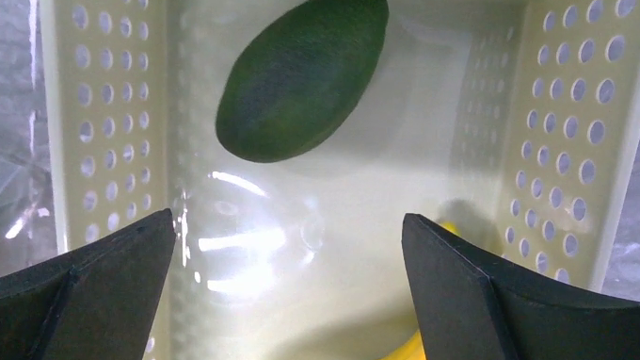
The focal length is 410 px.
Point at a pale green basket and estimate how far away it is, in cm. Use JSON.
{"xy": [486, 139], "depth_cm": 22.0}
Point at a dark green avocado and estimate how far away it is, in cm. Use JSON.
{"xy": [303, 68], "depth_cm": 17.6}
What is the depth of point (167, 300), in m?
0.255
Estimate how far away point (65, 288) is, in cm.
8.2
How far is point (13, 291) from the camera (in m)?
0.075
